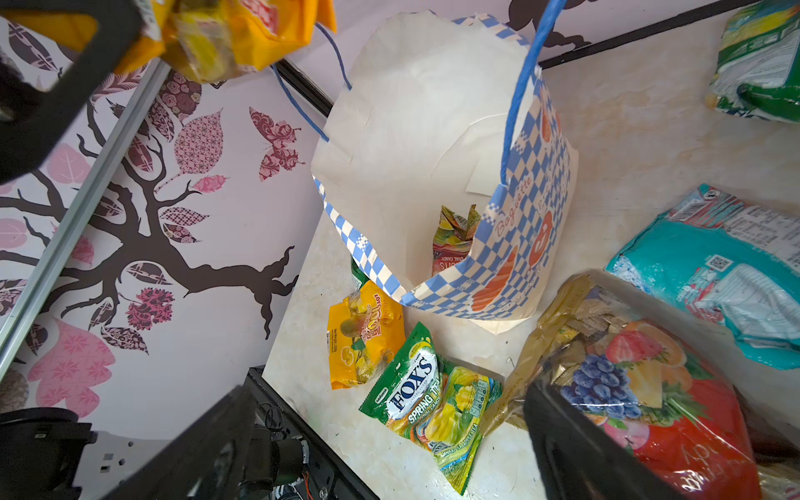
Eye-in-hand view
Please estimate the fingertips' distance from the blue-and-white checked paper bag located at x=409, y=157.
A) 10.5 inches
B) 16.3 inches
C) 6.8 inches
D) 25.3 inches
B
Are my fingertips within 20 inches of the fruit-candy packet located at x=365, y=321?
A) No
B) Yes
B
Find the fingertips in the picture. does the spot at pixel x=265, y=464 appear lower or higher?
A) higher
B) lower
B
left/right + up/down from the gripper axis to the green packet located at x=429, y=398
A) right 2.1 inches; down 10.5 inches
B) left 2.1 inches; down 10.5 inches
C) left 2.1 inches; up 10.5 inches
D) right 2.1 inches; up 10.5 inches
A
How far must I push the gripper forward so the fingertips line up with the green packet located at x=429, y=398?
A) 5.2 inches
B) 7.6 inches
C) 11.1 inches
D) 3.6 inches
B
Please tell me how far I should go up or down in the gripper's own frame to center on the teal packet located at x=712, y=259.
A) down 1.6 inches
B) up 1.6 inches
A
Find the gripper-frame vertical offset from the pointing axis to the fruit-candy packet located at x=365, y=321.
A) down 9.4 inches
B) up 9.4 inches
A
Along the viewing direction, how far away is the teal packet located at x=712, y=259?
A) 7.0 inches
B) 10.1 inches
B
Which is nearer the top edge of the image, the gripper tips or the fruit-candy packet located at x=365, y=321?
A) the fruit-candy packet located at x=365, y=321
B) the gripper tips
A
